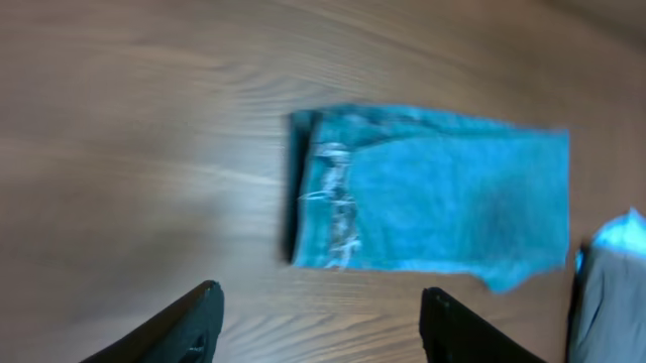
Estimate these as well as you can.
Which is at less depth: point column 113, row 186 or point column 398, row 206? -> Point column 113, row 186 is nearer the lens.
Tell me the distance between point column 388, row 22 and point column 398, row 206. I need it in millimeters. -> They're about 256 mm apart.
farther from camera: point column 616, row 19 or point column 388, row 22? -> The more distant is point column 616, row 19.
